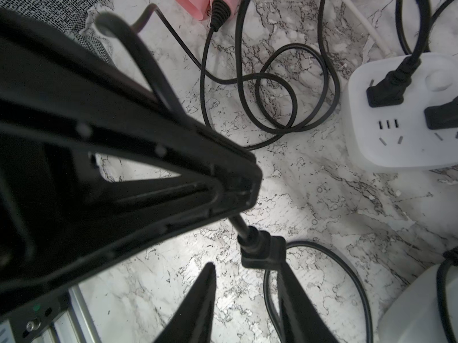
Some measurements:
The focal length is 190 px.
Before approaching the white socket block at (392,143), the arm must first move 0.12 metres right and 0.03 metres up.
Using the gripper's own axes, the move from the fingertips to the black plug at (385,94) is 0.11 metres right, 0.07 metres up and 0.11 metres forward.
Projected onto the approach axis, the distance from the fingertips to the white socket block at (392,143) comes to 0.10 metres.
